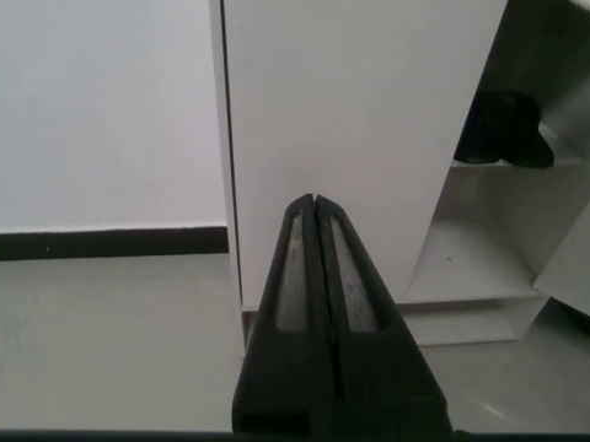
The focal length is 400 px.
The camera sees pixel [500, 171] at a depth of seventy-three centimetres.
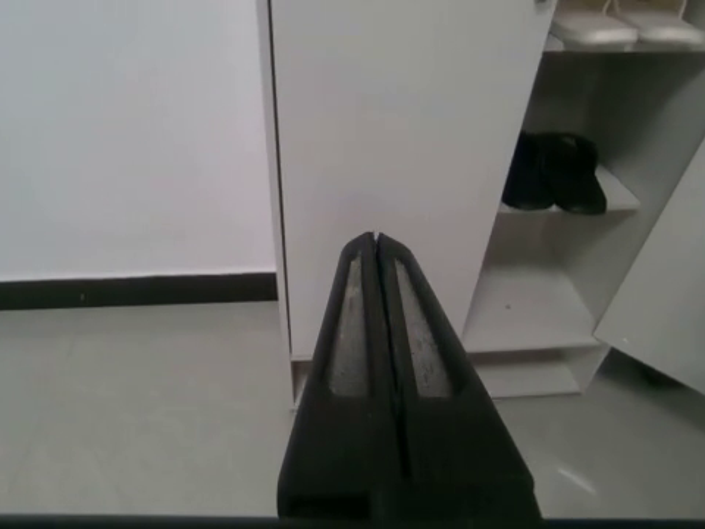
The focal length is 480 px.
The camera sees pixel [235, 212] at a depth of eighty centimetres.
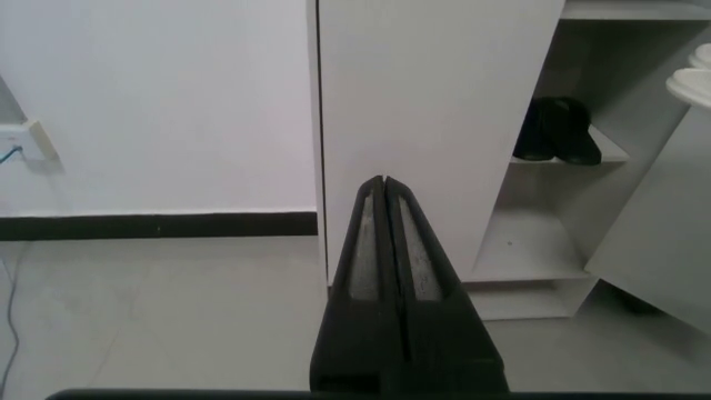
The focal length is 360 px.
The camera sees pixel [156, 158] at a depth of seventy-two centimetres.
